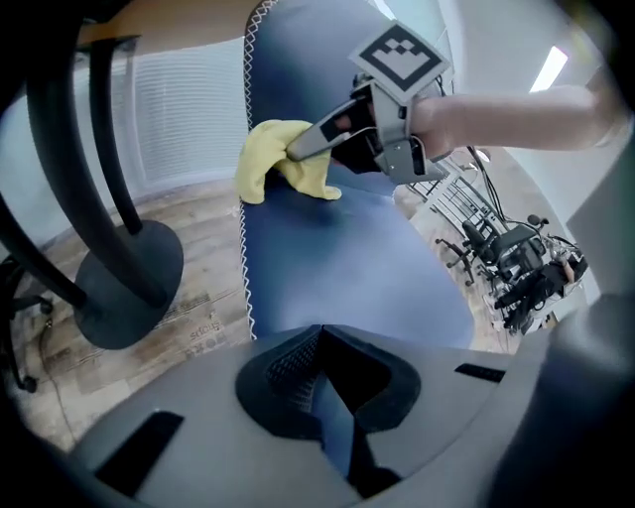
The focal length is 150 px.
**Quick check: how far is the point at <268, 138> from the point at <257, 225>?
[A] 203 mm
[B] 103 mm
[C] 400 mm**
B

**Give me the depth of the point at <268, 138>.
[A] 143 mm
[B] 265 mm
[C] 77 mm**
A

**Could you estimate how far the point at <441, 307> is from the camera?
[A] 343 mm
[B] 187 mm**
B

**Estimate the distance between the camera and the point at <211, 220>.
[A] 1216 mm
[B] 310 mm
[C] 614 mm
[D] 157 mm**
C

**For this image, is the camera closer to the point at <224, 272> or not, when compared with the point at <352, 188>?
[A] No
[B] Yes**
A

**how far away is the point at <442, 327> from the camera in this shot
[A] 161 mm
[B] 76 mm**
A

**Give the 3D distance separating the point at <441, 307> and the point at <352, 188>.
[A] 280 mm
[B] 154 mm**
A

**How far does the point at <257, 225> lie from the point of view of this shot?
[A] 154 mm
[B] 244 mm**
A

